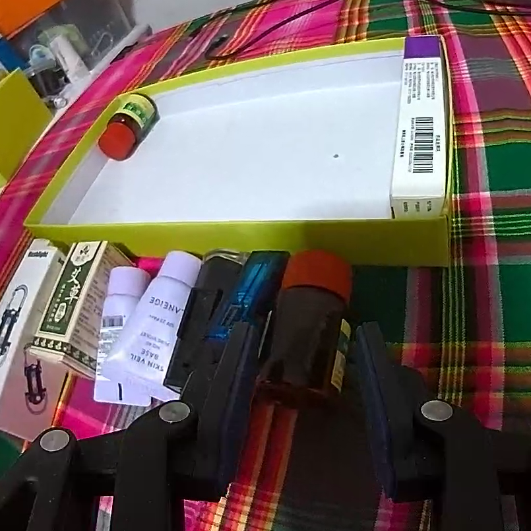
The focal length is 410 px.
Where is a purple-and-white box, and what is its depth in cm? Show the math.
Pixel: (423, 124)
Endpoints: (398, 125), (448, 129)
Size in pixels = √((448 − 398)² + (129 − 125)²) = 50 px
Physical size ≈ 2.2 cm
Depth = focal length × physical size / size in pixels = 410 × 2.2 / 50 = 18.0 cm
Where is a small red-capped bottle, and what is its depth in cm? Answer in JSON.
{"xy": [126, 128], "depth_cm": 29.5}
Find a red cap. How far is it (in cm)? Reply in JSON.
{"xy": [318, 272], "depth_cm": 15.1}
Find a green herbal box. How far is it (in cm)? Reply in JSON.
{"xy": [76, 303], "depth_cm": 17.7}
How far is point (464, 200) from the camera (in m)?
0.185
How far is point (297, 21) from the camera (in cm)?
39.3
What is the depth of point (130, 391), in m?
0.170
